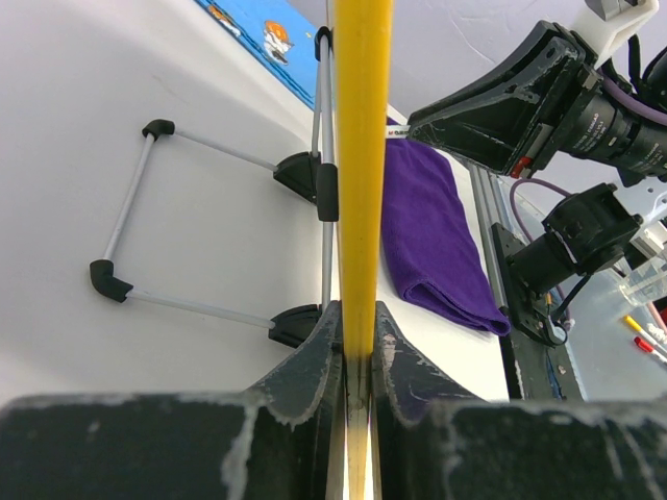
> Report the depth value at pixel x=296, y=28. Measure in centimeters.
The camera is 59.6 centimeters from pixel x=296, y=28.
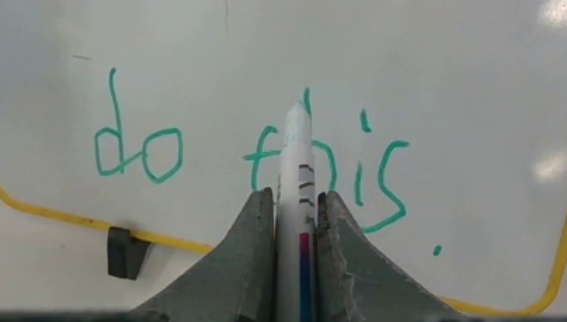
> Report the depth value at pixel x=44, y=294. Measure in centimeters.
The camera is 38.9 centimeters from pixel x=44, y=294.
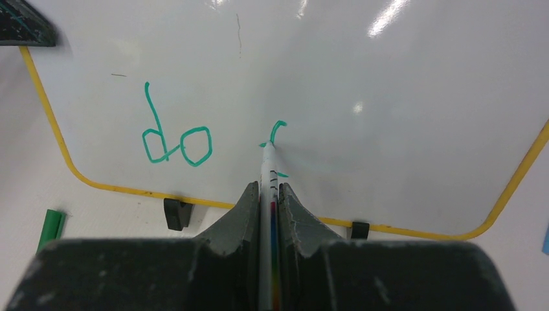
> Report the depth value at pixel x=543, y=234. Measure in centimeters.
The camera is 24.2 centimeters from pixel x=543, y=234.
